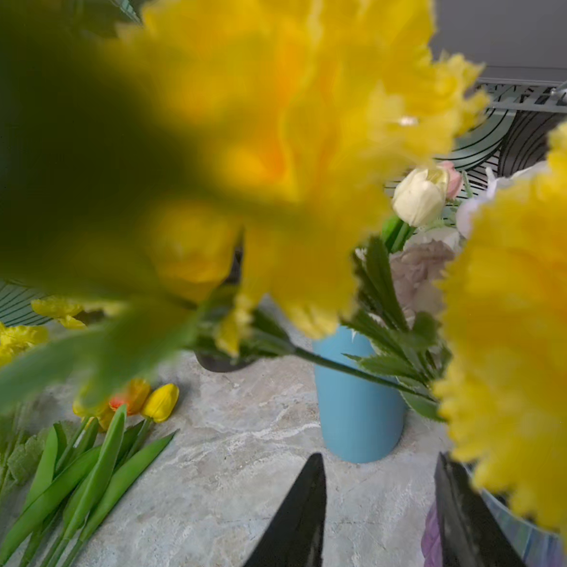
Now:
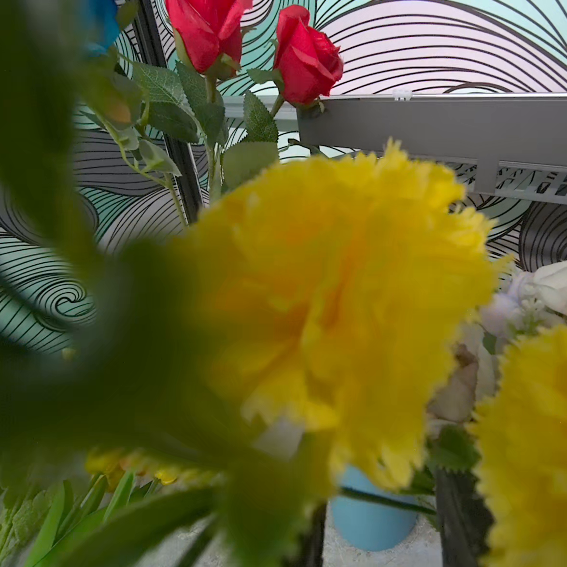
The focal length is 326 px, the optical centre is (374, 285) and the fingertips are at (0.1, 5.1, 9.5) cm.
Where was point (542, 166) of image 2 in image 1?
[522, 81]
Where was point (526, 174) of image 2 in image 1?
[506, 87]
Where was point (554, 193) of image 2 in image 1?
[533, 102]
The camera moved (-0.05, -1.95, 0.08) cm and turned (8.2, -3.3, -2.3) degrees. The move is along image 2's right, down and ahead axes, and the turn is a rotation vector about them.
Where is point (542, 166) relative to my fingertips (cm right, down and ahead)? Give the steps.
In image 1: (522, 81)
Lens distortion: small, but non-square pixels can throw off triangulation
Depth: about 22.6 cm
Right of the camera: about 11.6 cm
Down from the camera: about -7.7 cm
From the fingertips = (right, down, depth) - fingertips = (11.6, -7.7, 22.6) - (0.1, 5.1, 9.5) = (11.5, -12.8, 13.1) cm
Is that point where the fingertips would close? no
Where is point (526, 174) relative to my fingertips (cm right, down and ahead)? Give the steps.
In image 1: (506, 87)
Lens distortion: small, but non-square pixels can throw off triangulation
Depth: about 23.7 cm
Right of the camera: about 11.0 cm
Down from the camera: about -7.6 cm
From the fingertips = (right, down, depth) - fingertips = (11.0, -7.6, 23.7) - (0.1, 5.1, 9.5) = (10.9, -12.7, 14.2) cm
Is that point where the fingertips would close? no
